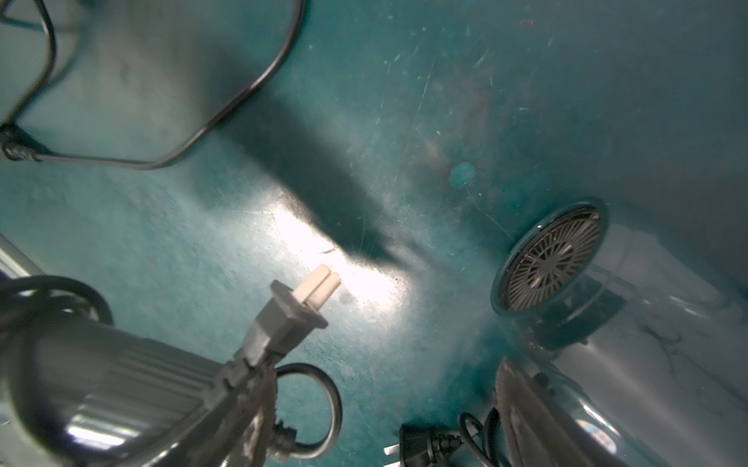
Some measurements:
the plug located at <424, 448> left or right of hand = right
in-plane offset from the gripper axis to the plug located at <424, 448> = right by 0.029 meters, down by 0.129 meters
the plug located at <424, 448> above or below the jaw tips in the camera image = below
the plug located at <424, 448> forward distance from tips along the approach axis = 0.040 meters
